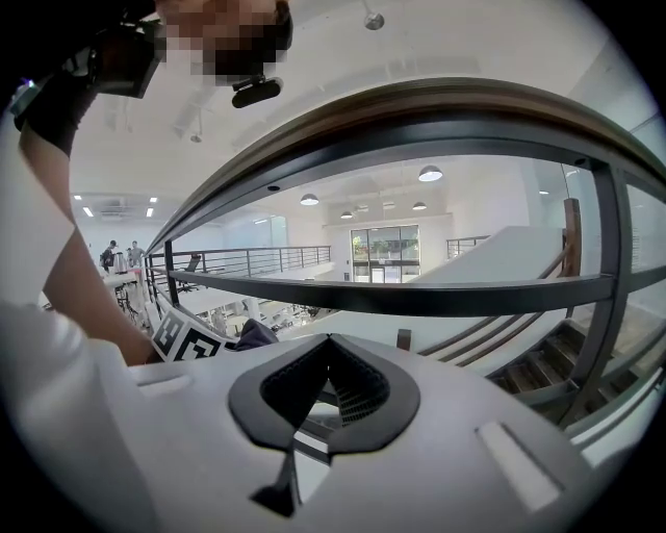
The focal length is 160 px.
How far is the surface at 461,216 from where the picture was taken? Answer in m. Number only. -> 4.03
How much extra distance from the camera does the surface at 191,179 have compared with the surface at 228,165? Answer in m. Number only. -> 2.22
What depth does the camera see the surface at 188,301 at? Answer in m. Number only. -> 2.40
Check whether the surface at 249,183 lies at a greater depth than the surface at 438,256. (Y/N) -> N.
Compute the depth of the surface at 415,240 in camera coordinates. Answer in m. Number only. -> 6.33
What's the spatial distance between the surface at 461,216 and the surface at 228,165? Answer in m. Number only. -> 5.88
